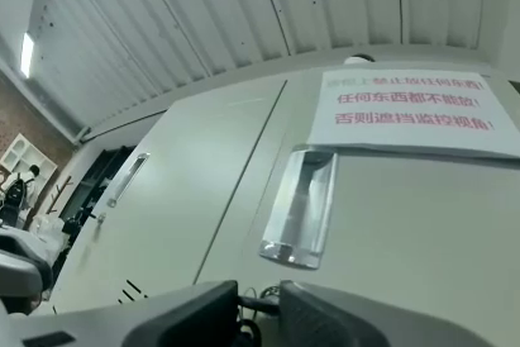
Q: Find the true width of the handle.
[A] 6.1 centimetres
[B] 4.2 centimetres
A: [B] 4.2 centimetres
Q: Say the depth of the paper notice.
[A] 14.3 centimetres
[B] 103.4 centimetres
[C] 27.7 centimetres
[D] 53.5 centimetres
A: [A] 14.3 centimetres
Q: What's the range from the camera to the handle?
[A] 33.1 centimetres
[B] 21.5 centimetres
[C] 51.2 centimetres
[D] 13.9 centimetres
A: [D] 13.9 centimetres
